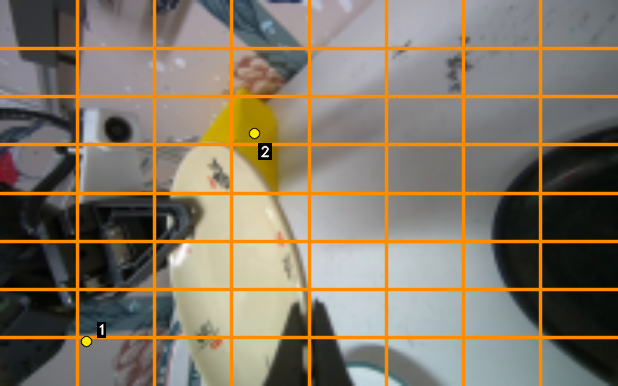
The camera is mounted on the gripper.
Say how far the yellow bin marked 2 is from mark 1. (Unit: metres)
0.701
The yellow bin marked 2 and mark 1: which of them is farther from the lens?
mark 1
